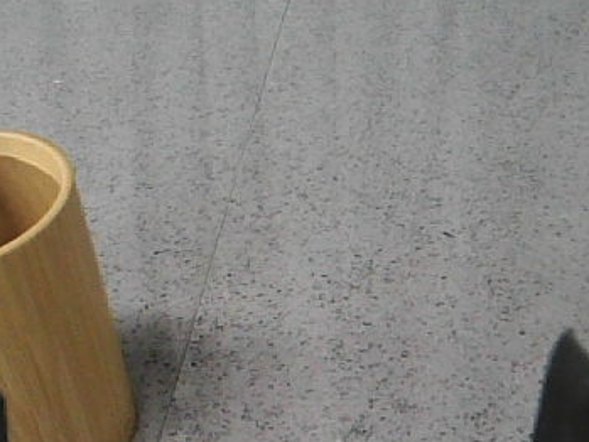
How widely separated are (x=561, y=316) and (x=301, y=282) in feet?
0.406

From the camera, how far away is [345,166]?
19.64 inches

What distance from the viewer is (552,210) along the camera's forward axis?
17.97 inches

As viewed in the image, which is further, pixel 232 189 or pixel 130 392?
pixel 232 189

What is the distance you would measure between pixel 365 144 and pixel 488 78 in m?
0.112

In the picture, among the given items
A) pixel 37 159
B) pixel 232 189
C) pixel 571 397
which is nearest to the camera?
pixel 571 397

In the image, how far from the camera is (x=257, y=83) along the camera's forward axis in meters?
0.582

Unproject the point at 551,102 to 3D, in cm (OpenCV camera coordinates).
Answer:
(16.2, -7.6, 53.8)

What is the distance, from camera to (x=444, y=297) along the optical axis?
16.11 inches

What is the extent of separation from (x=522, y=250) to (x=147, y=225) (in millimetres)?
203

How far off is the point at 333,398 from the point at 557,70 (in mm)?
314

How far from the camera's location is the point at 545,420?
0.379 ft

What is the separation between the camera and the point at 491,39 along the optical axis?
0.609 metres

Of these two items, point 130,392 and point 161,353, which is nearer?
point 130,392

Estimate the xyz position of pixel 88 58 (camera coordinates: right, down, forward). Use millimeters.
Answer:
(-158, -125, 628)

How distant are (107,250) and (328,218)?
0.123 m

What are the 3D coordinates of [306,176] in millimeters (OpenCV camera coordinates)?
(7, -27, 494)

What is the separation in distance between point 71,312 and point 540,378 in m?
0.204

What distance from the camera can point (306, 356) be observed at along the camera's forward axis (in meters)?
0.384

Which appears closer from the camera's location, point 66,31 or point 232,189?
point 232,189

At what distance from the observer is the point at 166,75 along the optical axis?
60.2 centimetres

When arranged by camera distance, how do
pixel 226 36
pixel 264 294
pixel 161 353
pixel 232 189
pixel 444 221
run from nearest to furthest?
pixel 161 353 → pixel 264 294 → pixel 444 221 → pixel 232 189 → pixel 226 36

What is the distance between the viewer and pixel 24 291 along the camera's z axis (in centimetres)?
26.7
